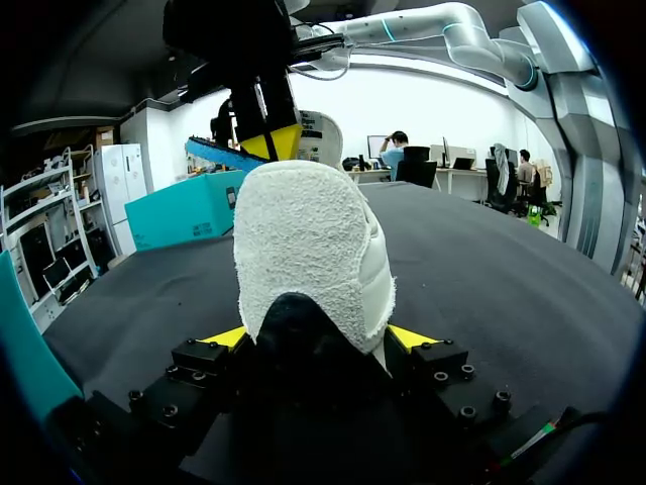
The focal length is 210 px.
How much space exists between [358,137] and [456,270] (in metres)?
3.150

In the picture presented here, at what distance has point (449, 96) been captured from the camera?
2.465m

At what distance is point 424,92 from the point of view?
2495 mm

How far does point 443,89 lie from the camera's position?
2428 mm

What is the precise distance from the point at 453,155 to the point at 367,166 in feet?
5.358

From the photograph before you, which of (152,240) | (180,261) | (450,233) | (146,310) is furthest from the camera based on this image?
(152,240)

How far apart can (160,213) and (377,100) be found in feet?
10.958

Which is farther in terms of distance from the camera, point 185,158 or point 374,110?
point 185,158

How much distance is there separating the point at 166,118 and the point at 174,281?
13.498ft

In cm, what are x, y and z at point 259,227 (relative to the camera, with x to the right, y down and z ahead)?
(-2.2, -0.7, 7.4)

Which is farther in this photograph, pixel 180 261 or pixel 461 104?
pixel 461 104

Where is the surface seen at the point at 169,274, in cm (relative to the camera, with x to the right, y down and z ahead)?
(-24.1, 4.2, 27.5)

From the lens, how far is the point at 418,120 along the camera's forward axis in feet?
8.852

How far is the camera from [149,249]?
1.404 feet

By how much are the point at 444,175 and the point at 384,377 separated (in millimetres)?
3450

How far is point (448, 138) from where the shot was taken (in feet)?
9.088

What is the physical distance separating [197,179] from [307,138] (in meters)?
0.339

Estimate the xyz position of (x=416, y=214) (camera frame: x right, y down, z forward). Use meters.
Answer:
(0.199, -0.069, 0.411)

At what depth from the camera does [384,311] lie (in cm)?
8.7

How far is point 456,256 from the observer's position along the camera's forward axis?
22.6cm

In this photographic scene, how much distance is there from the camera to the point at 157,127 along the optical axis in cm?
235.5

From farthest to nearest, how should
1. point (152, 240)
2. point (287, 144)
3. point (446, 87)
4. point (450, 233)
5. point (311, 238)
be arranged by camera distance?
point (446, 87) > point (152, 240) > point (450, 233) > point (287, 144) > point (311, 238)

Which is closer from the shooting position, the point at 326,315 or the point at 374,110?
the point at 326,315
